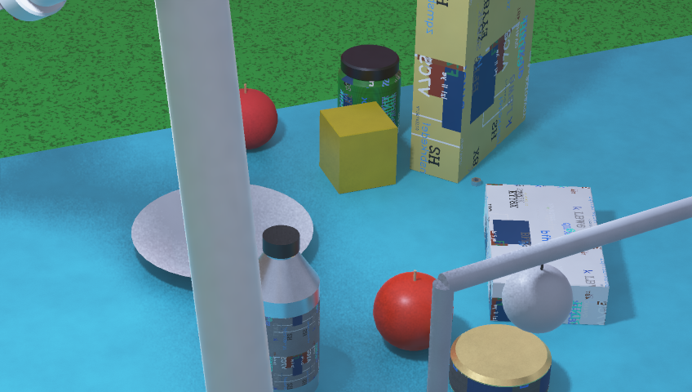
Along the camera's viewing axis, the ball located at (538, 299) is 0.92m out.
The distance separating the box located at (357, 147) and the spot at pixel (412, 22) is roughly 2.27m.
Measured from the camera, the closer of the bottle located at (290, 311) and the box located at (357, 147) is the bottle.
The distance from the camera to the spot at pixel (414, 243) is 1.50m.
